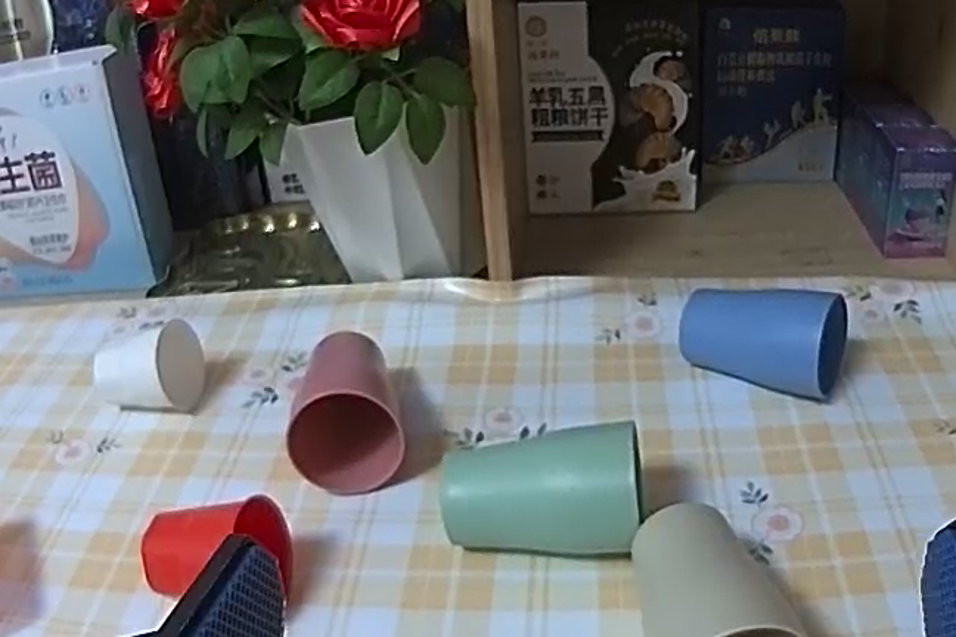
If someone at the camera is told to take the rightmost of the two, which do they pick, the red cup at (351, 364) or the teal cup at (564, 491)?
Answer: the teal cup
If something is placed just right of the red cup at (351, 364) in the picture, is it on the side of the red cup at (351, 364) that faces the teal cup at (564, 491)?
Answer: yes
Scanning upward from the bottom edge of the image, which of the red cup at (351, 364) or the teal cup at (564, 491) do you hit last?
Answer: the red cup
